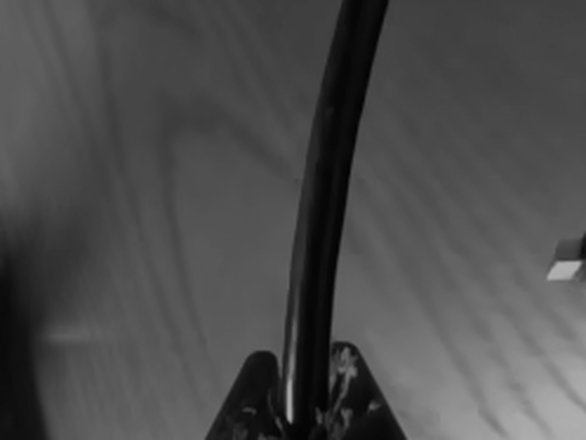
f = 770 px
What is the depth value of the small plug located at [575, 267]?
around 17.4 cm

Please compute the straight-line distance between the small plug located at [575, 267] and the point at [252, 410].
around 11.7 cm

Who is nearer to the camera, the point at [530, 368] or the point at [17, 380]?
the point at [530, 368]

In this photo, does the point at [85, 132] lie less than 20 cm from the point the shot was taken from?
no

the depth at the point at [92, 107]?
around 35.4 cm

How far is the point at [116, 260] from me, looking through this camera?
around 32.3 cm

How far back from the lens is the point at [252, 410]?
around 7.9 cm

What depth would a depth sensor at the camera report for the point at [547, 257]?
around 17.9 cm

